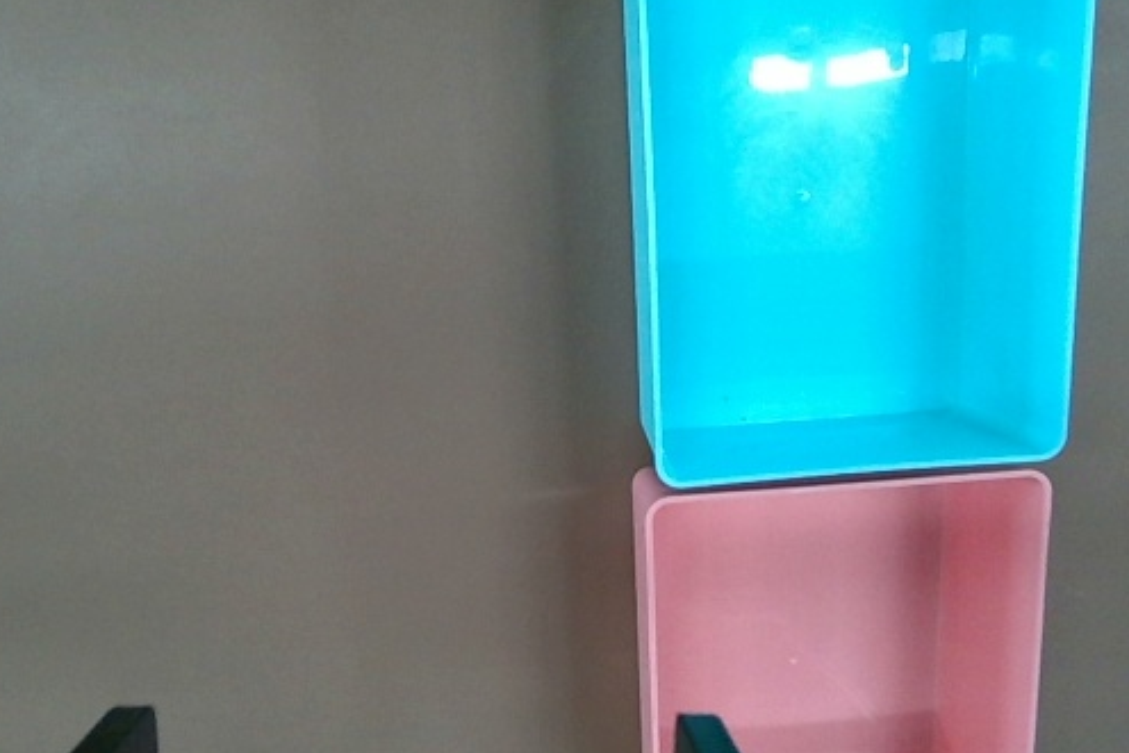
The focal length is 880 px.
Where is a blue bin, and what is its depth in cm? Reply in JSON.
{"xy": [863, 46], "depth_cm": 55.8}
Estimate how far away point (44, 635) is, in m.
0.636
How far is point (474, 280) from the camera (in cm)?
58.5
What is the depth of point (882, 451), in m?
0.535
